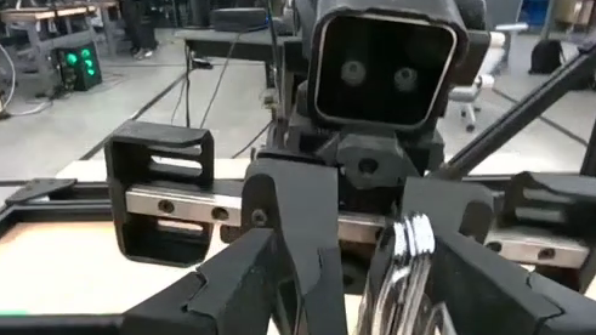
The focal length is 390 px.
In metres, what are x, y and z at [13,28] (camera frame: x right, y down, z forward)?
(-2.792, -1.367, 3.916)

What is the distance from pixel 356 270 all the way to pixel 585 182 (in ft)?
0.296

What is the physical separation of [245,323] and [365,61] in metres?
0.097

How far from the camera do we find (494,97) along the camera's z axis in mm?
3485

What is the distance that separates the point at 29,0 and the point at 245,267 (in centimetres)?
519.0

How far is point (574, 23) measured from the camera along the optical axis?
4.211m

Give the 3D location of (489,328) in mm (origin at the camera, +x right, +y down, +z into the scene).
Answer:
(35, 30, 71)

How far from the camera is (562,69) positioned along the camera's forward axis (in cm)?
42.3

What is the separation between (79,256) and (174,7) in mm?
5478

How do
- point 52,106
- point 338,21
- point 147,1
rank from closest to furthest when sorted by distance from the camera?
point 338,21, point 52,106, point 147,1

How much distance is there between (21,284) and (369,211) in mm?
393

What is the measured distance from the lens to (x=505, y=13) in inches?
117.54

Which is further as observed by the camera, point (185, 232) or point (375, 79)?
point (185, 232)

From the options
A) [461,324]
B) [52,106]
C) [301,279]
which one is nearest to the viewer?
[461,324]

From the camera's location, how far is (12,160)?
8.926 ft

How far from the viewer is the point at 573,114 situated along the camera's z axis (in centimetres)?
317.7

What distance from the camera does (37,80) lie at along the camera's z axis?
4.073m

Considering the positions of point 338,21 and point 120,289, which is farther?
point 120,289

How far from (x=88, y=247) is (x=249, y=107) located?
3.147 m

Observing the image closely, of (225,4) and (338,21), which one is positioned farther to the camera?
(225,4)

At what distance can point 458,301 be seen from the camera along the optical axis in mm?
82

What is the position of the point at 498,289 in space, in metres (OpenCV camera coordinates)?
(0.035, 0.022, 0.068)

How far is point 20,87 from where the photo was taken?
4021 mm
